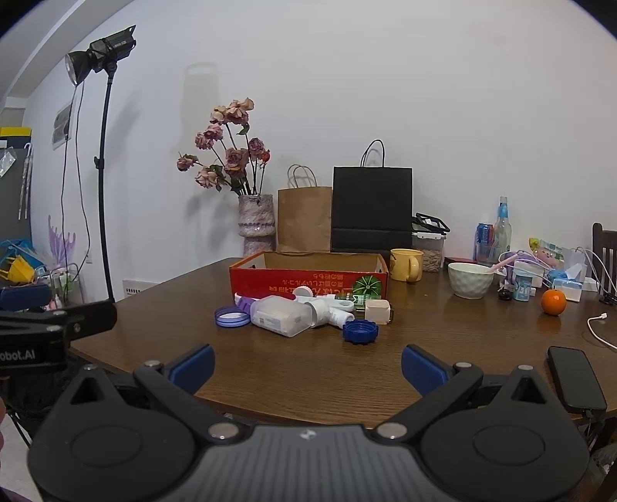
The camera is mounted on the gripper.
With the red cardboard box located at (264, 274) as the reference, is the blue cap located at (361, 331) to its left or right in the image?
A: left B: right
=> B
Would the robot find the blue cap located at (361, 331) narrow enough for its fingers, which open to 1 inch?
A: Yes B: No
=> B
